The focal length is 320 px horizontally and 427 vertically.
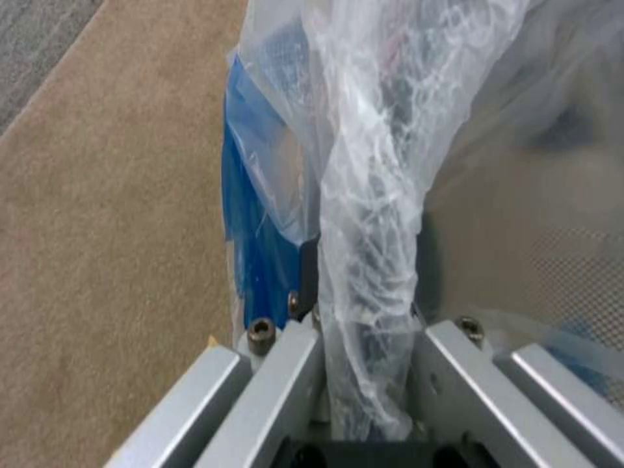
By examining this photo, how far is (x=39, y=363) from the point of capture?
35.1 centimetres

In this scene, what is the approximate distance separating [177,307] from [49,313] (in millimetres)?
143

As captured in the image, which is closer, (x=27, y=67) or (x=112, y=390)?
(x=112, y=390)

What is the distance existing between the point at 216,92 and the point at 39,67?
265 mm

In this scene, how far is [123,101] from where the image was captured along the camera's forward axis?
0.479 m

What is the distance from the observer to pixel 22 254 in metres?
0.385

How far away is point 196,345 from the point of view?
1.255 ft

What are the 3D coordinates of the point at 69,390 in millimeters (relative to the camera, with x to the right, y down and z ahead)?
(-266, 128, 347)

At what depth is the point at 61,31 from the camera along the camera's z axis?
0.506 meters

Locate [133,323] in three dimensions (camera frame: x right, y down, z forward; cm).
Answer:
(-21.2, 7.8, 38.0)

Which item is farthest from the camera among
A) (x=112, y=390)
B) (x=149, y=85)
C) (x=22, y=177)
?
(x=149, y=85)

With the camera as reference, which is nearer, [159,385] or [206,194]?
[159,385]

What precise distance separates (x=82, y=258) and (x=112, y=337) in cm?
8.9

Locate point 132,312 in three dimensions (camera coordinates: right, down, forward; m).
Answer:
(-0.215, 0.069, 0.383)

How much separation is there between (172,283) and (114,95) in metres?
0.253

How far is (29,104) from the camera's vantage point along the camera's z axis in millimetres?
452

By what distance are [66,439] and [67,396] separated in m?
0.033

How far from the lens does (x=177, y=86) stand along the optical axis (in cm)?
50.3

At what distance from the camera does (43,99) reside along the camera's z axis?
458 mm

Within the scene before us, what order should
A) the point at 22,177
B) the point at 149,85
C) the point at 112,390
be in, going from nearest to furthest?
the point at 112,390 < the point at 22,177 < the point at 149,85

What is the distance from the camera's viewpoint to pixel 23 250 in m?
0.386

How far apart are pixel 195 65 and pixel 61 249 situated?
0.289m

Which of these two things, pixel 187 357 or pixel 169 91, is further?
pixel 169 91
